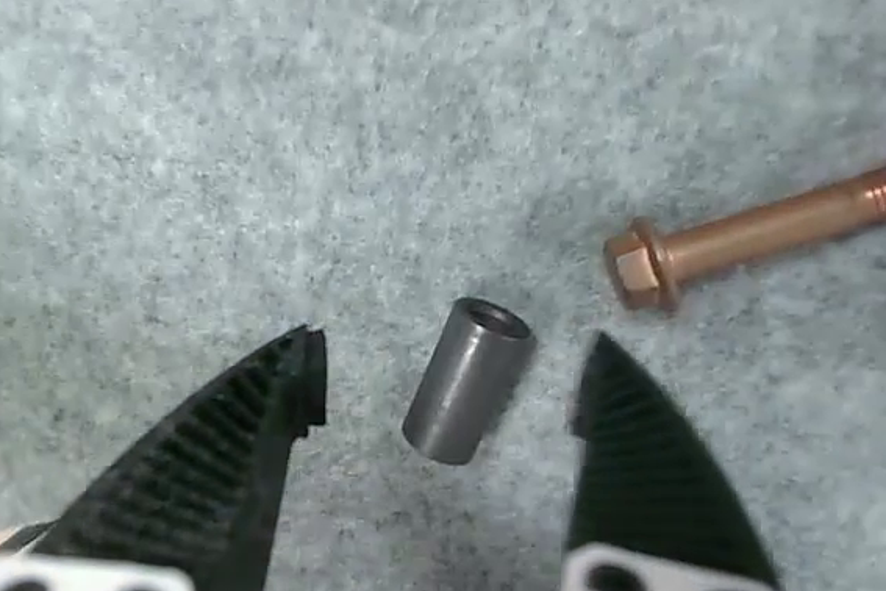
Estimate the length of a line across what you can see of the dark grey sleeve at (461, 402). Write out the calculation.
Real size ≈ 3.7 cm
Opposite edges: (437, 460), (502, 308)
Apparent size = √((502 - 437)² + (460 - 308)²) = 165 px
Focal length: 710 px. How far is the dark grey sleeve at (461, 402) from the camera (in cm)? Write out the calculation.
Distance from the camera = focal length × real size / apparent size = 710 × 3.7 / 165 = 15.9 cm
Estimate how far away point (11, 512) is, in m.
0.205
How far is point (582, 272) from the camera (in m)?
0.154
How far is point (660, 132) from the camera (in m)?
0.142
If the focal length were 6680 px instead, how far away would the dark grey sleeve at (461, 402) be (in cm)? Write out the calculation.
Distance from the camera = focal length × real size / apparent size = 6680 × 3.7 / 165 = 149.8 cm
